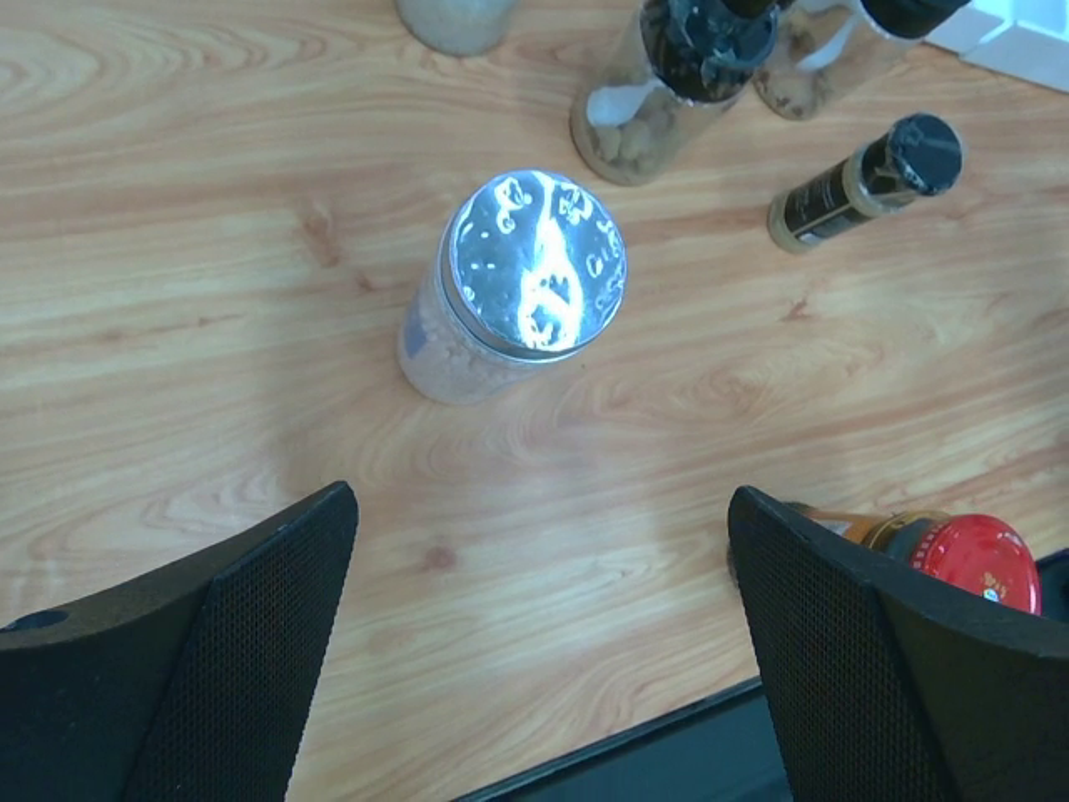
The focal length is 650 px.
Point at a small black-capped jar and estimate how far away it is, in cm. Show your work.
Position in the image: (680, 65)
Opposite edges: (622, 40), (721, 113)
Size in the image = √((721 − 622)² + (113 − 40)²) = 123 px
Real size ≈ 5.7 cm
Distance from the camera = focal length × real size / size in the image = 650 × 5.7 / 123 = 30.1 cm
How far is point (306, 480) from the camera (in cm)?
30.9
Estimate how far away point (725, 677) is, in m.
0.368
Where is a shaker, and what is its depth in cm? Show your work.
Position in the image: (525, 283)
Opposite edges: (436, 259), (599, 333)
Size in the image = √((599 − 436)² + (333 − 259)²) = 179 px
Real size ≈ 5.4 cm
Distance from the camera = focal length × real size / size in the image = 650 × 5.4 / 179 = 19.6 cm
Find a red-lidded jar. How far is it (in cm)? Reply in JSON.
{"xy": [974, 552], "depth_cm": 25.7}
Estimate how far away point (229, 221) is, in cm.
30.8
